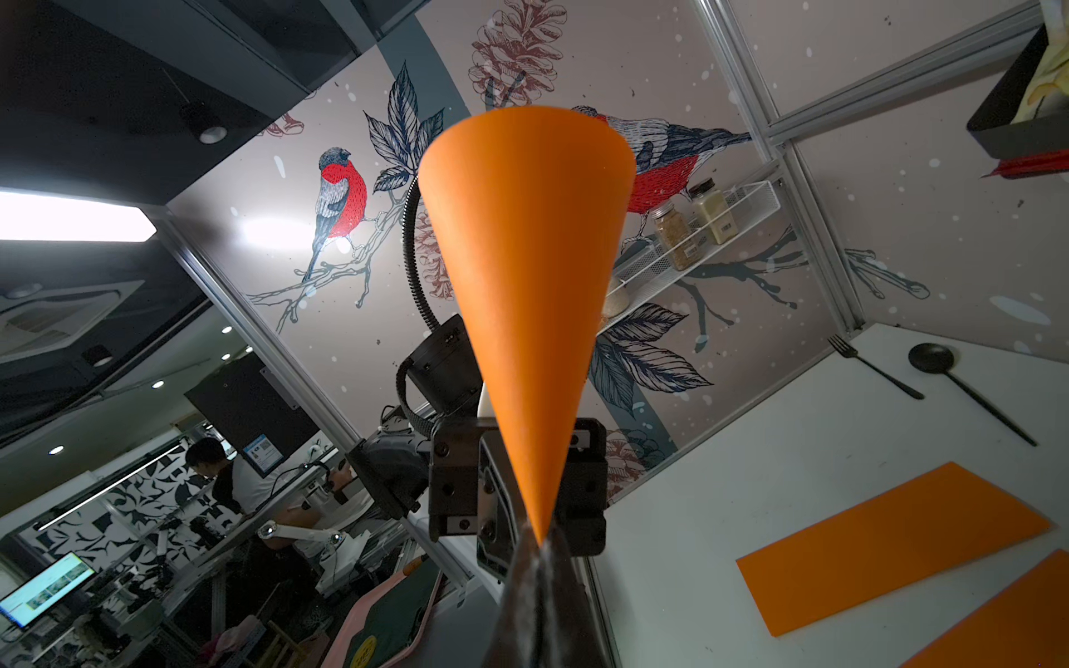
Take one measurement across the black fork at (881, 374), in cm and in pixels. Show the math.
True size ≈ 19.5 cm
Endpoints: (829, 338), (917, 399)
Apparent size = √((917 − 829)² + (399 − 338)²) = 107 px
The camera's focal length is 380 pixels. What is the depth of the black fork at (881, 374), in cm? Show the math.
Distance from the camera = focal length × true size ÷ apparent size = 380 × 19.5 ÷ 107 = 69.3 cm
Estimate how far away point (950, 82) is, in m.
0.47
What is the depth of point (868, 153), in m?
0.61
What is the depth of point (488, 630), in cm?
7.0
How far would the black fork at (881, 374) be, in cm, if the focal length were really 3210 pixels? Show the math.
Distance from the camera = focal length × true size ÷ apparent size = 3210 × 19.5 ÷ 107 = 585.0 cm
